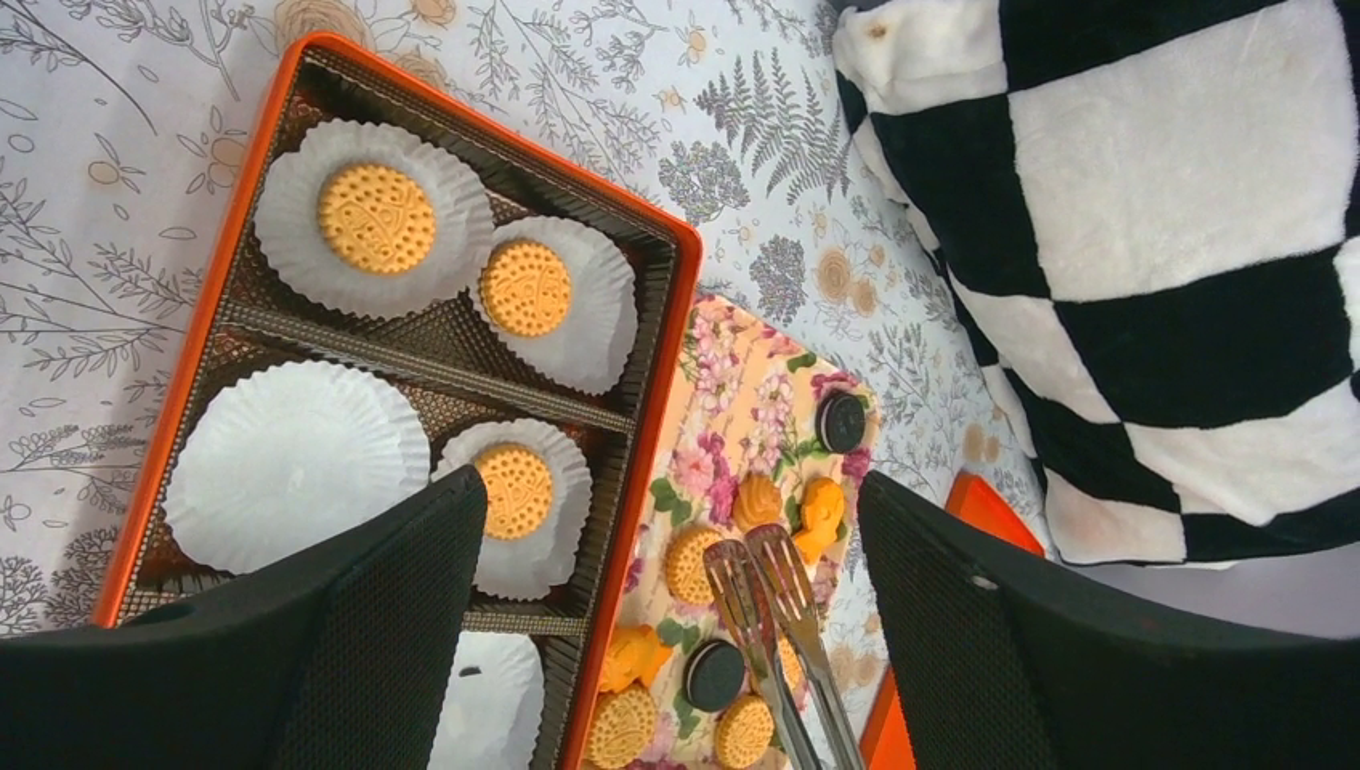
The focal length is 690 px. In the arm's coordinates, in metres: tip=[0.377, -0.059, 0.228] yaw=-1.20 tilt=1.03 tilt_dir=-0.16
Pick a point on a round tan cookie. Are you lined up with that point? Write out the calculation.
Round tan cookie: pixel (376, 212)
Going straight down, the gripper lands at: (377, 419)
Offset right in the picture ≈ -0.002 m
Offset up in the picture ≈ 0.092 m
Picture right, in the arm's axes = (cos(yaw), sin(yaw)) = (cos(-1.20), sin(-1.20)) = (0.362, -0.932)
Picture up, in the arm's axes = (-sin(yaw), cos(yaw)) = (0.932, 0.362)
Move = offset right × picture right + offset up × picture up = -0.002 × (0.362, -0.932) + 0.092 × (0.932, 0.362) = (0.085, 0.035) m
Goal = tip + move = (0.377, -0.059) + (0.085, 0.035) = (0.462, -0.024) m
Distance to move = √(0.085² + 0.035²) = 0.092 m
Lined up (within 0.02 m)? 0.092 ≥ 0.02, so no
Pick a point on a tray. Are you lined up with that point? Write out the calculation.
Tray: pixel (432, 352)
Going straight down, the gripper lands at: (377, 419)
Offset right in the picture ≈ 0.026 m
Offset up in the picture ≈ 0.032 m
Picture right, in the arm's axes = (cos(yaw), sin(yaw)) = (cos(-1.20), sin(-1.20)) = (0.362, -0.932)
Picture up, in the arm's axes = (-sin(yaw), cos(yaw)) = (0.932, 0.362)
Move = offset right × picture right + offset up × picture up = 0.026 × (0.362, -0.932) + 0.032 × (0.932, 0.362) = (0.039, -0.013) m
Goal = tip + move = (0.377, -0.059) + (0.039, -0.013) = (0.416, -0.072) m
Distance to move = √(0.039² + (-0.013)²) = 0.041 m
Lined up (within 0.02 m)? 0.041 ≥ 0.02, so no
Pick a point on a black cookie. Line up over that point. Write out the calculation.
Black cookie: pixel (716, 669)
Going straight down, the gripper lands at: (377, 419)
Offset right in the picture ≈ 0.203 m
Offset up in the picture ≈ -0.170 m
Picture right, in the arm's axes = (cos(yaw), sin(yaw)) = (cos(-1.20), sin(-1.20)) = (0.362, -0.932)
Picture up, in the arm's axes = (-sin(yaw), cos(yaw)) = (0.932, 0.362)
Move = offset right × picture right + offset up × picture up = 0.203 × (0.362, -0.932) + (-0.170) × (0.932, 0.362) = (-0.085, -0.251) m
Goal = tip + move = (0.377, -0.059) + (-0.085, -0.251) = (0.292, -0.310) m
Distance to move = √((-0.085)² + (-0.251)²) = 0.265 m
Lined up before the move (within 0.02 m)? 0.265 ≥ 0.02, so no
